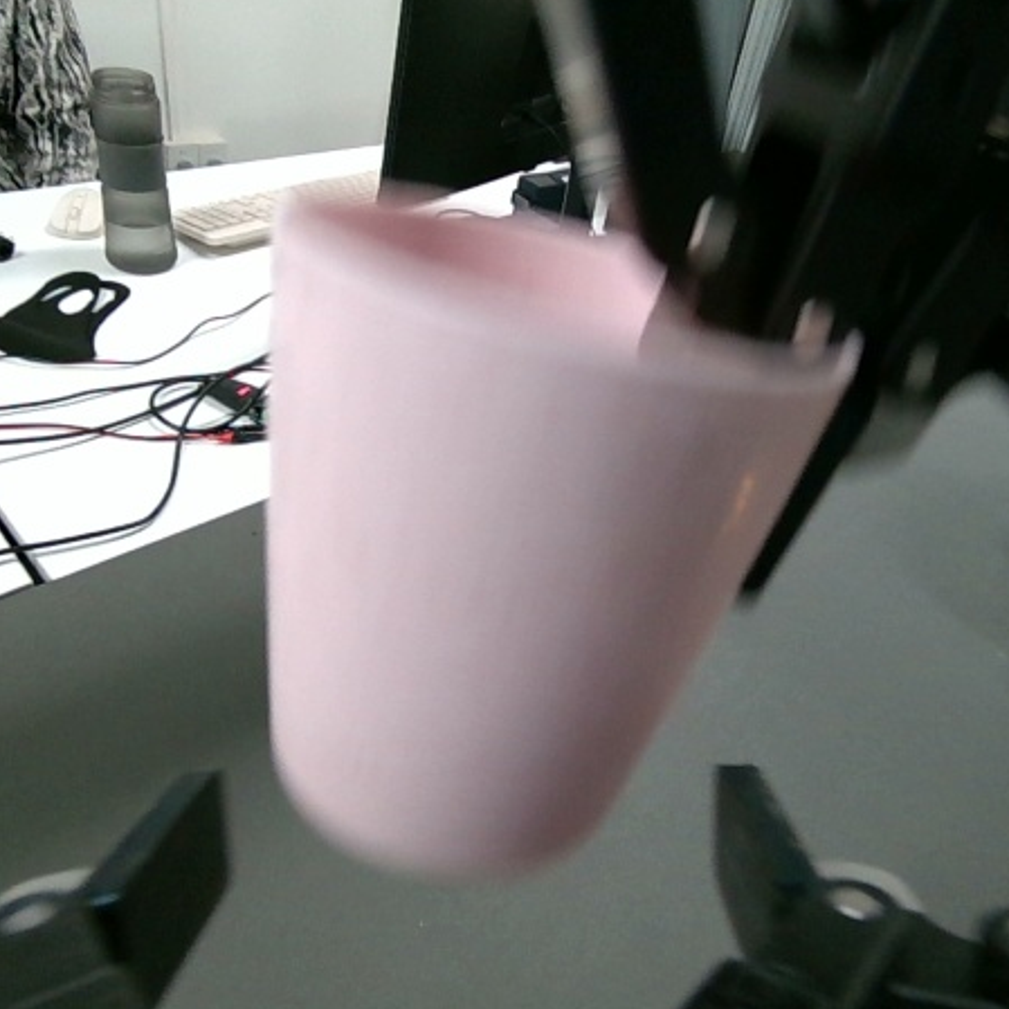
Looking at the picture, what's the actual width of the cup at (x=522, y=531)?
About 0.087 m, judging by the image.
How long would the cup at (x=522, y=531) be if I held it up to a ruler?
Roughly 0.139 m.
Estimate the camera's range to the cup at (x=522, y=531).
Depth: 0.138 m.
